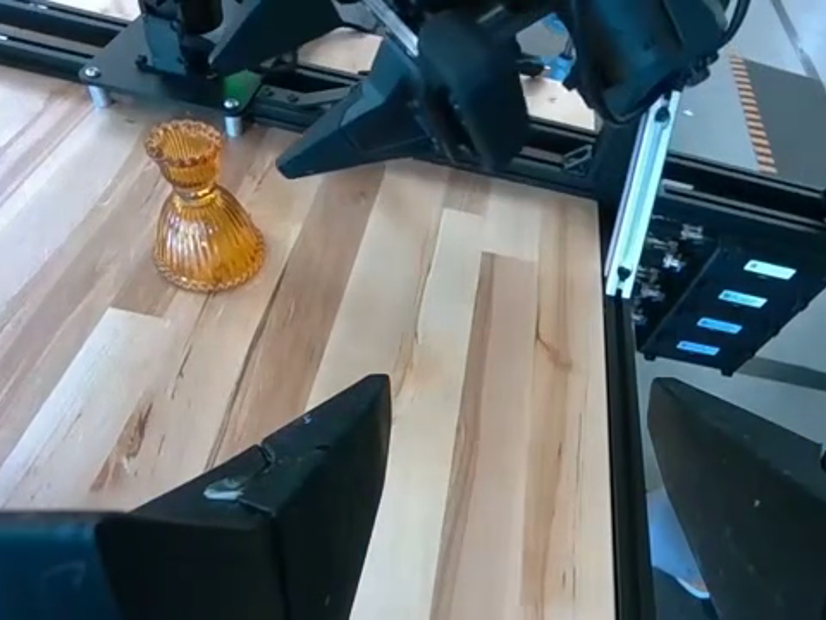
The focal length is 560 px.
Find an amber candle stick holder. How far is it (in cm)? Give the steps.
Pixel: (203, 210)
Opposite edges: (199, 121), (213, 291)
Size in pixels = √((213 - 199)² + (291 - 121)²) = 171 px
Real size ≈ 10.3 cm
Depth = focal length · real size / size in pixels = 560 · 10.3 / 171 = 33.7 cm
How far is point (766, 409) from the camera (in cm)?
132.6
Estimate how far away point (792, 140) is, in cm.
182.2
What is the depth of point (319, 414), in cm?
8.7
